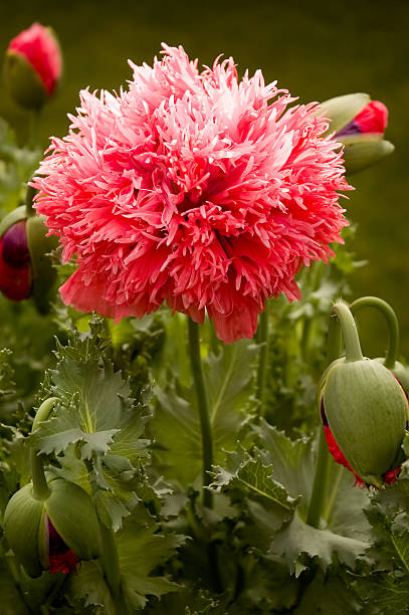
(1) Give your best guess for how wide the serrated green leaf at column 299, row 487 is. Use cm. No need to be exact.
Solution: Just about 4 centimetres.
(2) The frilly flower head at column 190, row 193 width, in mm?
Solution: Something like 94 millimetres.
